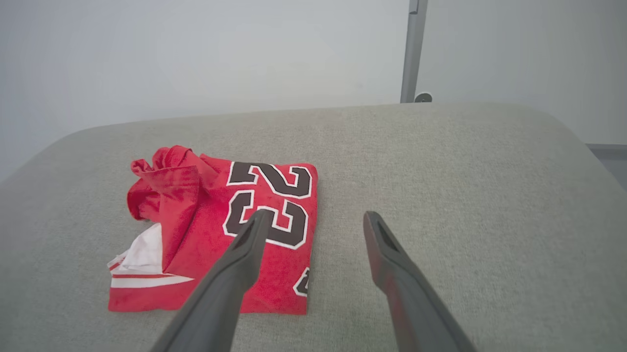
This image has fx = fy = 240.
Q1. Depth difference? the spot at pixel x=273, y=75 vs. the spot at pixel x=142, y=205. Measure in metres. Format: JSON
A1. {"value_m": 0.343}

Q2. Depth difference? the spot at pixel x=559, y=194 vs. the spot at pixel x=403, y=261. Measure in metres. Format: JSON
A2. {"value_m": 0.167}

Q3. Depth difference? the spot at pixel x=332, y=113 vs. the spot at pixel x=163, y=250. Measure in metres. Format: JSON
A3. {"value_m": 0.219}

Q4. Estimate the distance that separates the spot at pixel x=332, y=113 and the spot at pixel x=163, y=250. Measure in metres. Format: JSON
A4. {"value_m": 0.329}

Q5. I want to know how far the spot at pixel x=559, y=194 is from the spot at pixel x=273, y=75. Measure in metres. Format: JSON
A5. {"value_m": 0.594}

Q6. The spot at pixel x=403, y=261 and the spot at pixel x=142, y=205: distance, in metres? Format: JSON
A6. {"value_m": 0.306}

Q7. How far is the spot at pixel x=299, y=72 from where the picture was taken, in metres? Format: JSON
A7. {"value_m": 0.610}

